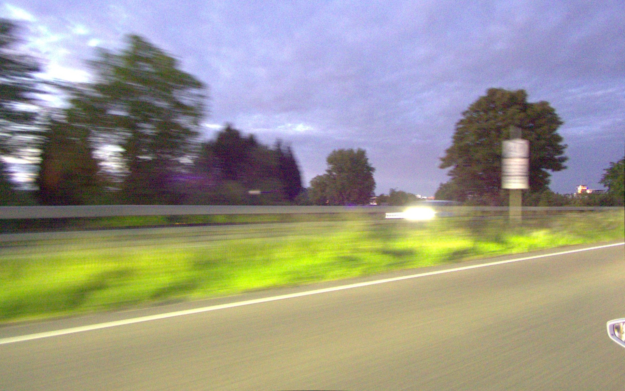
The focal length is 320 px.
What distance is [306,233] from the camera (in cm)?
748

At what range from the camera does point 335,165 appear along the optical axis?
236 ft

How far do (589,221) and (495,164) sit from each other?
1883cm

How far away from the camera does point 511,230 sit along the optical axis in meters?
10.3

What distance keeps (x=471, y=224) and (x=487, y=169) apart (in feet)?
81.2

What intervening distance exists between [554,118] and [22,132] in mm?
42804

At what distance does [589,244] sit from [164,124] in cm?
1978

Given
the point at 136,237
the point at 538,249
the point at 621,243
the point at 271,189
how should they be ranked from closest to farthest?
the point at 136,237
the point at 538,249
the point at 621,243
the point at 271,189

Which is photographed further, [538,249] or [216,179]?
[216,179]

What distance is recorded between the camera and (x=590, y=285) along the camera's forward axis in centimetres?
568

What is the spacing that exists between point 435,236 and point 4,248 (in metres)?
8.68

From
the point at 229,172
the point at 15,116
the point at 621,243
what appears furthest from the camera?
the point at 229,172

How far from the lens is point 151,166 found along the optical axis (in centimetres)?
2098

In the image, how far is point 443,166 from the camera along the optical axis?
124 ft

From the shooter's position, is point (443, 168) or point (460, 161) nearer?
point (460, 161)

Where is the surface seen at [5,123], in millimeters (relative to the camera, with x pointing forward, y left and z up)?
(14838, 14338, 3297)

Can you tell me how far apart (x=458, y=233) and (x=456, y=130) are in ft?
114

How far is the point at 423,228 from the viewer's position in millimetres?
10441

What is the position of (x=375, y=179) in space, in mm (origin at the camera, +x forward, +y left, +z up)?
(74292, -13957, 4136)

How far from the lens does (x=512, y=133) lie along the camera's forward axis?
103 ft

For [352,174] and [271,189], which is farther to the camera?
[352,174]

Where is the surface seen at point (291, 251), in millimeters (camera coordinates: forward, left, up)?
(6693, 489, -1069)

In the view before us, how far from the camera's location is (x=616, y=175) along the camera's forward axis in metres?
61.5
